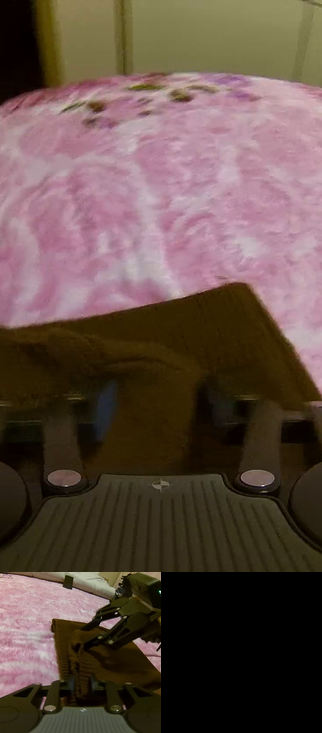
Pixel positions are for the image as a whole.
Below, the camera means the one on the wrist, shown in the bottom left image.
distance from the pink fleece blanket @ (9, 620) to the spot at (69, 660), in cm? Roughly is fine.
Roughly 18 cm.
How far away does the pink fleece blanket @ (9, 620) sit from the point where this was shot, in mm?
Roughly 225 mm.
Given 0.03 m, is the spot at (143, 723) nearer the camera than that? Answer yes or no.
No.
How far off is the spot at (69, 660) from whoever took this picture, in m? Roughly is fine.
Roughly 0.18 m.
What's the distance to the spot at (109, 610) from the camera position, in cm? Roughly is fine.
Roughly 24 cm.
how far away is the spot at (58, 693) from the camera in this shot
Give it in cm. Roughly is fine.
Roughly 8 cm.
